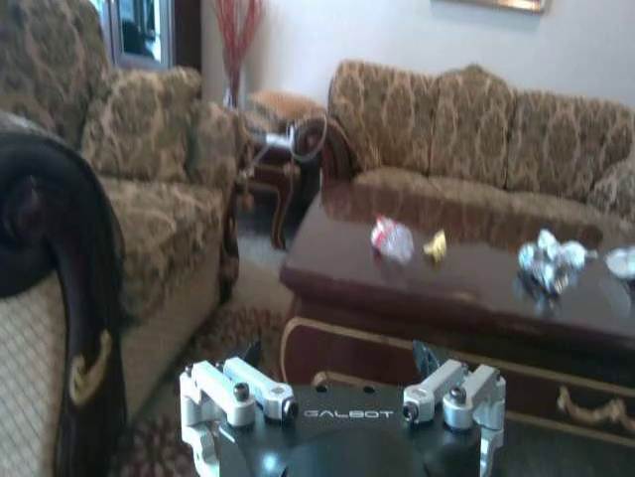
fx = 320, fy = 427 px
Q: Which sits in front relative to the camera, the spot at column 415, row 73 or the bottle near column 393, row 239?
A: The bottle near column 393, row 239 is closer.
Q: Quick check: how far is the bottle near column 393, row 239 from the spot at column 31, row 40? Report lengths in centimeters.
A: That's roughly 133.8cm.
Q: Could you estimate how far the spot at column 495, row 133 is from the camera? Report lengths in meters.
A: Approximately 2.257m.
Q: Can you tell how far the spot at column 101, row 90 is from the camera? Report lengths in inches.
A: That's 51.2in.
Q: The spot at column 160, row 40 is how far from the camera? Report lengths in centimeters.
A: 234.1cm or so.
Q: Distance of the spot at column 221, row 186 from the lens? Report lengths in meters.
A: 1.344m or so.
